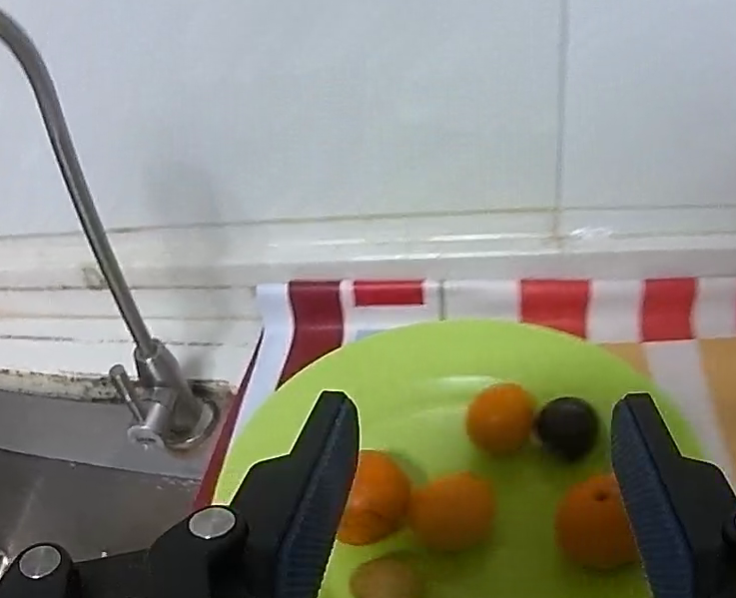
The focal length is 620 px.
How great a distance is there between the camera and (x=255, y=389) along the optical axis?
13.77 inches

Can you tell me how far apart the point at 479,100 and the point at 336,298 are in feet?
0.465

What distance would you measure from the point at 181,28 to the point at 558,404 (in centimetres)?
26.9

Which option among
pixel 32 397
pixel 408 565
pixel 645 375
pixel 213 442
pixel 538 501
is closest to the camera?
pixel 408 565

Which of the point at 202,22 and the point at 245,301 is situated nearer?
the point at 202,22

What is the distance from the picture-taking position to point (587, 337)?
33.8 cm

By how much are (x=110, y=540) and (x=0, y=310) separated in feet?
0.777

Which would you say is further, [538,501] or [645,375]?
[645,375]

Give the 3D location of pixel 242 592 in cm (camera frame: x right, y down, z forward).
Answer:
(-1.9, 4.0, 7.7)

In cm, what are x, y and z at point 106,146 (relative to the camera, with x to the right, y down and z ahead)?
(-16.5, -8.9, 34.7)

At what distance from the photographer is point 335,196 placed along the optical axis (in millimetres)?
349

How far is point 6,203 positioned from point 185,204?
6.09 inches

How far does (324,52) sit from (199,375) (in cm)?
20.1

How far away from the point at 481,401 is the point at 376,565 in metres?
0.091

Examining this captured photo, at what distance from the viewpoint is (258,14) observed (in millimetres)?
285

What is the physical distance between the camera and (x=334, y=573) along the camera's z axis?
0.810ft

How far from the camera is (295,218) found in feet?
1.188

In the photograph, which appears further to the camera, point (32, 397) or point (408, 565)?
point (32, 397)

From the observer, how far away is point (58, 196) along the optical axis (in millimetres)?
378

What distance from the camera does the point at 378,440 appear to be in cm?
29.9

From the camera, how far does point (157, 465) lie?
1.094 feet

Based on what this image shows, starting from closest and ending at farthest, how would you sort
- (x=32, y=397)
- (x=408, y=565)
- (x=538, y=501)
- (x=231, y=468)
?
1. (x=408, y=565)
2. (x=538, y=501)
3. (x=231, y=468)
4. (x=32, y=397)

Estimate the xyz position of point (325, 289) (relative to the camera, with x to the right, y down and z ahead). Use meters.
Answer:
(-0.026, -0.006, 0.364)
